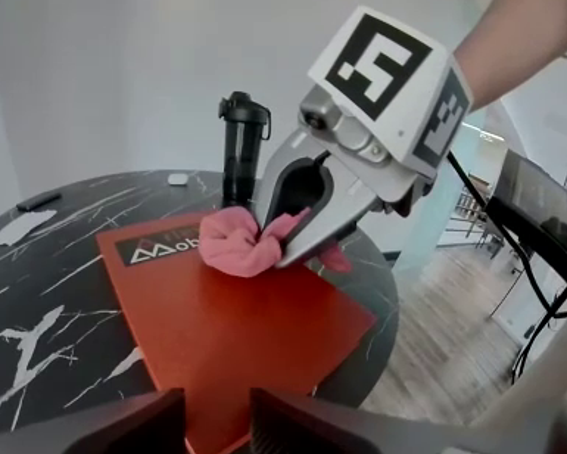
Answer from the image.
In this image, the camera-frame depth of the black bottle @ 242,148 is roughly 15.5 in.
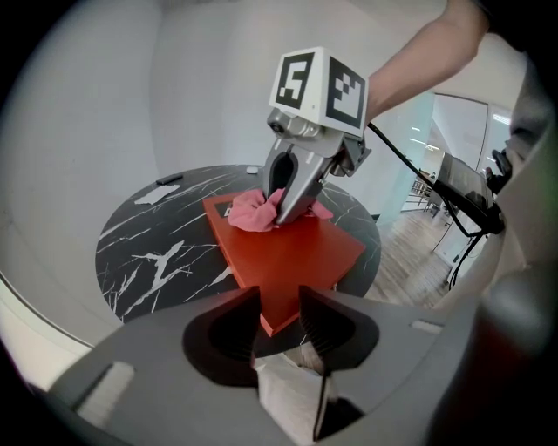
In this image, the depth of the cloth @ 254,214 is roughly 5.7 in.
